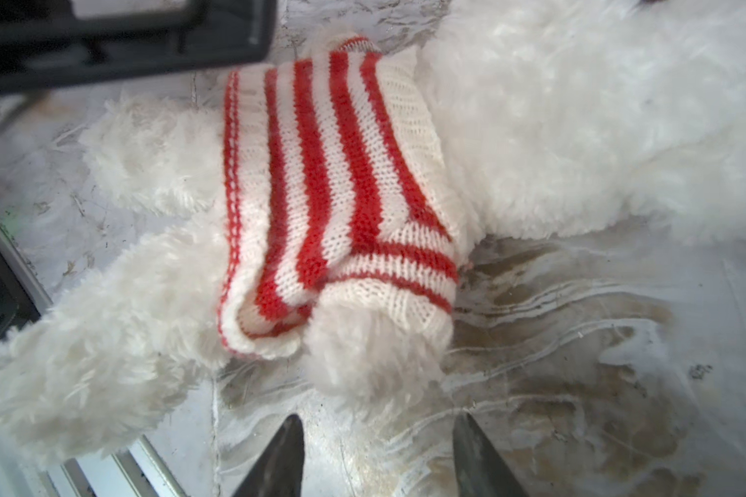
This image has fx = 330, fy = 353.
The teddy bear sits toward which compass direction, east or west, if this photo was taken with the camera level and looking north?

east

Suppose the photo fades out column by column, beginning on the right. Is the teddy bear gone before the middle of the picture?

yes

